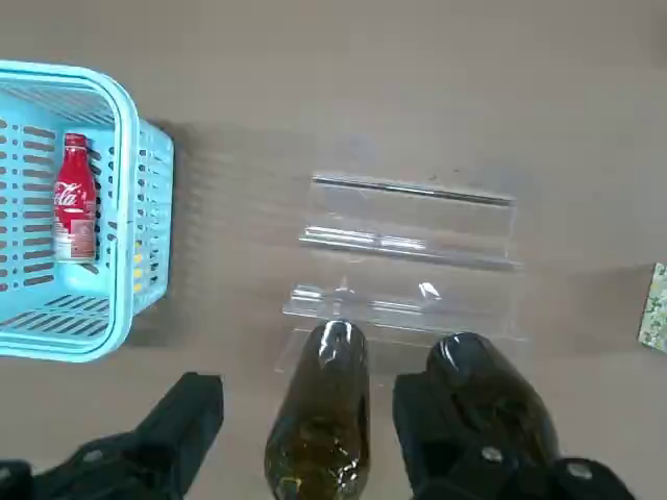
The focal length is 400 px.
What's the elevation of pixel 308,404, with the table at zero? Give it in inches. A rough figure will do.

13 in.

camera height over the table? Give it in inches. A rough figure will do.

24 in.

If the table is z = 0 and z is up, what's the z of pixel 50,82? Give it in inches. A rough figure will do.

7 in.

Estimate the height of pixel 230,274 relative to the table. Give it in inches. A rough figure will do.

0 in.

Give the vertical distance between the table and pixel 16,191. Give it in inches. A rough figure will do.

3 in.

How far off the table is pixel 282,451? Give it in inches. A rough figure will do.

14 in.

